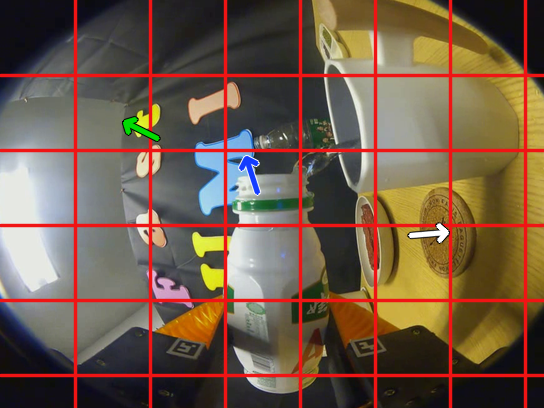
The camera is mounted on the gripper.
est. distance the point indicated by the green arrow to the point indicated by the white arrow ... 1542 millimetres
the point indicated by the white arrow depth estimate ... 107 millimetres
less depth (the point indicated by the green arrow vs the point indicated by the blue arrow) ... the point indicated by the blue arrow
